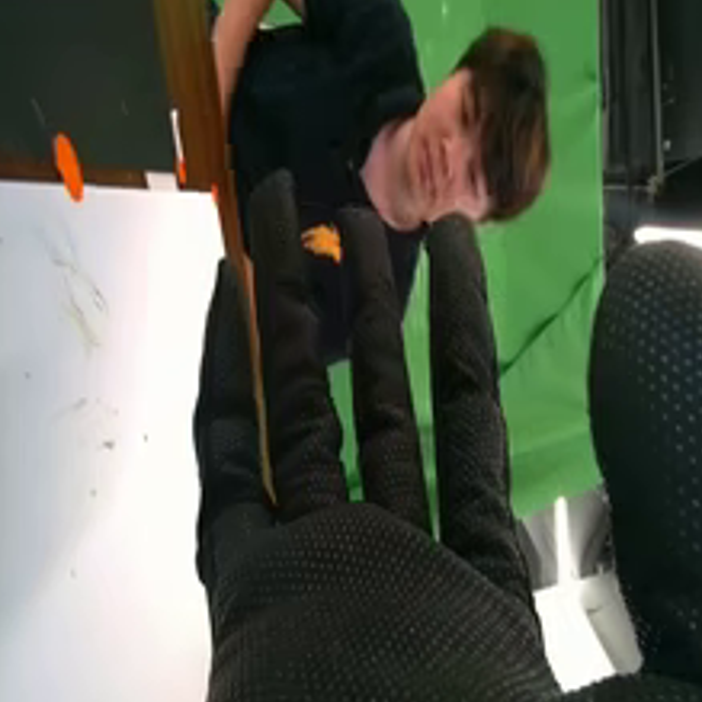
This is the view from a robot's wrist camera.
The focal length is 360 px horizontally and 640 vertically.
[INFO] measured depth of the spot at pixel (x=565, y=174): 1.4 meters
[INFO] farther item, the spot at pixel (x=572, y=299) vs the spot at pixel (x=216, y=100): the spot at pixel (x=572, y=299)
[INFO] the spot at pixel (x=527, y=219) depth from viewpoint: 1.4 meters
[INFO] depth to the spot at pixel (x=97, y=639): 0.2 meters
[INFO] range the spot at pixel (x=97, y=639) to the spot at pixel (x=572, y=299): 1.7 meters
